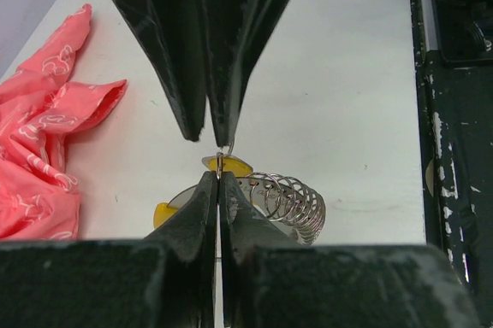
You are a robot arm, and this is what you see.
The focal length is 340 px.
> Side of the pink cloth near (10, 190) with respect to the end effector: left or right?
left
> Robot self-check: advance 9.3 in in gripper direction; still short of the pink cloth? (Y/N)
N
